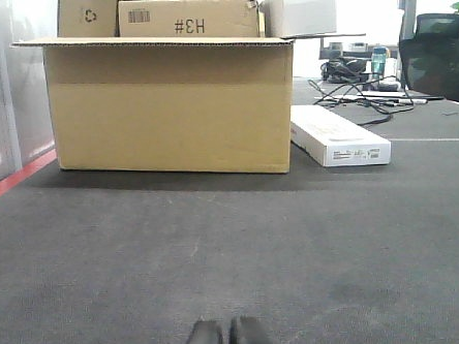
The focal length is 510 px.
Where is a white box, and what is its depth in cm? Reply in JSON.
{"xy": [288, 18], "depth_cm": 81.7}
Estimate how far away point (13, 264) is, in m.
0.593
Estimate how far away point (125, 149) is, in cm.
97.2
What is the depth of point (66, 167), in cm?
99.8
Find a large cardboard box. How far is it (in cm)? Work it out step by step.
Location: (140, 103)
Endpoints: (49, 104), (289, 105)
Span in pixels = √((289 − 49)² + (105 − 104)²) = 240 px
Actual span ≈ 43.9 cm
Depth = focal length × actual span ÷ span in pixels = 510 × 43.9 ÷ 240 = 93.3 cm
